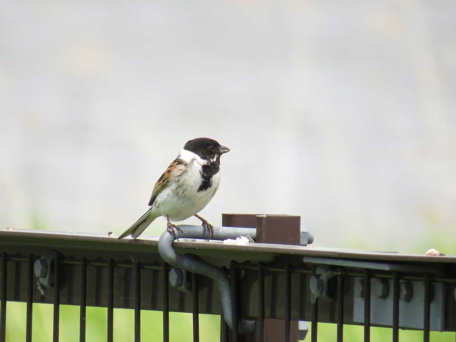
Tell me the distance from the viewpoint to the small bird at pixel (184, 186).
952 mm

